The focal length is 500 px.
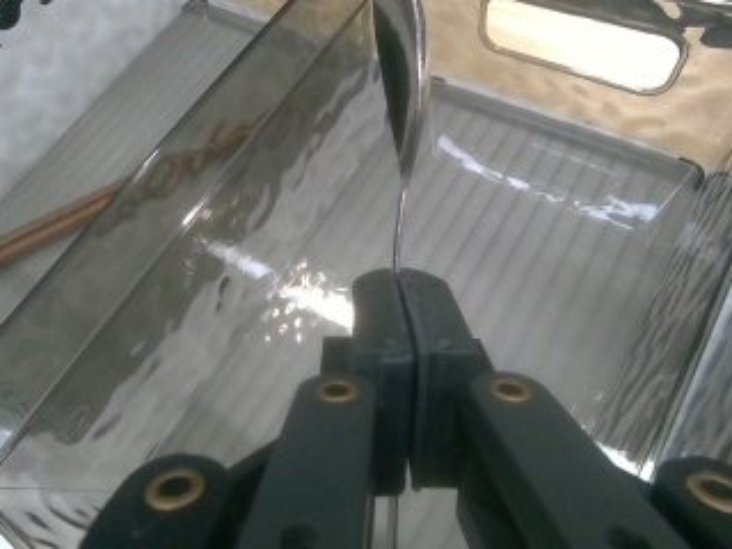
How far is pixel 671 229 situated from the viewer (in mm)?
224

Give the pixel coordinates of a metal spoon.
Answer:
(399,78)

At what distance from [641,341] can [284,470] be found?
0.577 feet

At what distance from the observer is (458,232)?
0.777 feet

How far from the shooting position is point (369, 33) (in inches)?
8.53

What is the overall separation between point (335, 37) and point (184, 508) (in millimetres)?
187

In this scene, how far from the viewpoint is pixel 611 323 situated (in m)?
0.210

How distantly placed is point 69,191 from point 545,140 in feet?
0.866

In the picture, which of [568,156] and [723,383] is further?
[568,156]

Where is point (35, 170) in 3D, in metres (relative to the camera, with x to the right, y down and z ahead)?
(-0.199, -0.063, 0.292)

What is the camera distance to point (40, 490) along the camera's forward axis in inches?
6.07

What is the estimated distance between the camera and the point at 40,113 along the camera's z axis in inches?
11.23

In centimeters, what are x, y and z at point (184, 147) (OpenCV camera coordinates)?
(-7.1, -4.9, 19.1)

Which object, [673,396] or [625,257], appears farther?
[625,257]

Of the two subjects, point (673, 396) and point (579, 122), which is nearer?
point (673, 396)

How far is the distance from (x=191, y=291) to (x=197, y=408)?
0.205 ft

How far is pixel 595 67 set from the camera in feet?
0.722

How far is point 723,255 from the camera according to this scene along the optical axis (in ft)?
0.468
